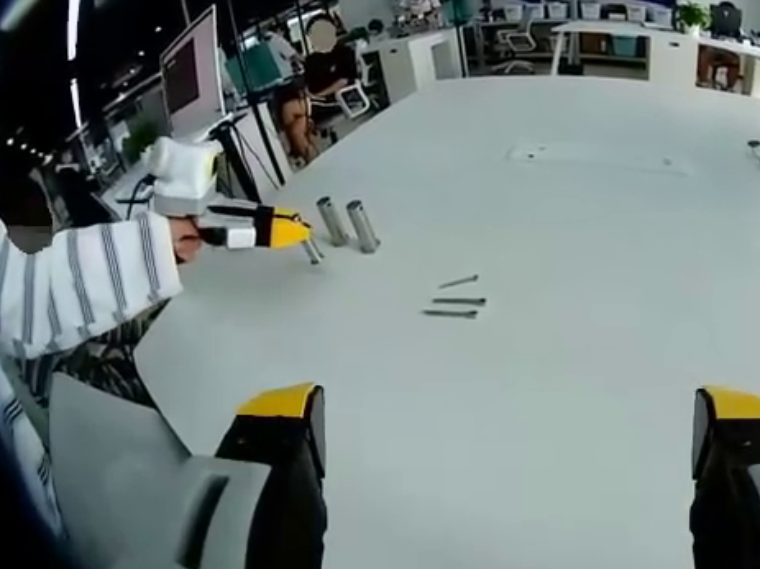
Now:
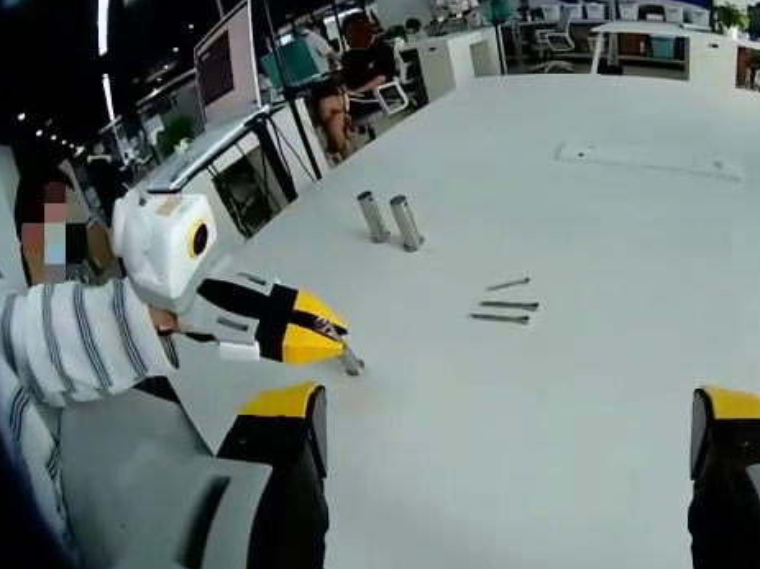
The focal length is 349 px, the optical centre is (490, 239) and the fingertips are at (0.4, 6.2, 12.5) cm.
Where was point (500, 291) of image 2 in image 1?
[451, 288]
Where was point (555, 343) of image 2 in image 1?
[503, 337]
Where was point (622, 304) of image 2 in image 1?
[568, 298]
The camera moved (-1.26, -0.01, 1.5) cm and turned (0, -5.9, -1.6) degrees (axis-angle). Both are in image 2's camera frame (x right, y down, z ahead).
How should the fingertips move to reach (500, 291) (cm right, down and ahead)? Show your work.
In image 1: (451, 288)
Lens distortion: too large to triangulate
Depth by eye ≈ 32.4 cm
Right of the camera = (x − centre x) × depth ÷ focal length = (500 − 490) × 32.4 ÷ 349 = 0.9 cm
Down from the camera = (y − centre y) × depth ÷ focal length = (291 − 239) × 32.4 ÷ 349 = 4.8 cm
From the fingertips = (right, down, depth) − fingertips = (0.9, 4.8, 32.4) − (0.4, 6.2, 12.5) = (0.5, -1.4, 19.9) cm
Is that point where the fingertips would close? no
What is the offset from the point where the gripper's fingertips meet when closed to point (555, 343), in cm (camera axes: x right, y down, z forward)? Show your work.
In image 1: (503, 337)
Lens distortion: too large to triangulate
Depth by eye ≈ 26.8 cm
Right of the camera ≈ 5.2 cm
Down from the camera ≈ 8.4 cm
From the fingertips = (right, down, depth) − fingertips = (5.2, 8.4, 26.8) − (0.4, 6.2, 12.5) = (4.8, 2.2, 14.3) cm
Is that point where the fingertips would close? no
